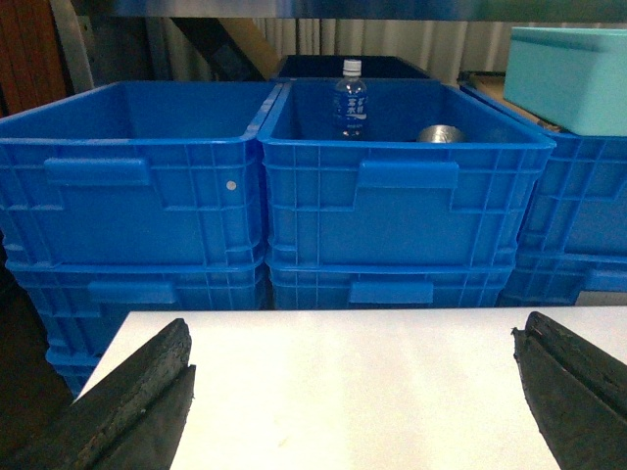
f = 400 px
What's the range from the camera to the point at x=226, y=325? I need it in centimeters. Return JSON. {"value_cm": 46.7}
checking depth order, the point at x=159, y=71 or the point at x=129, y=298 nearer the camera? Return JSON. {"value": "point at x=129, y=298"}
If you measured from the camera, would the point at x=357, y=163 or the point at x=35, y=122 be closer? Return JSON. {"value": "point at x=357, y=163"}
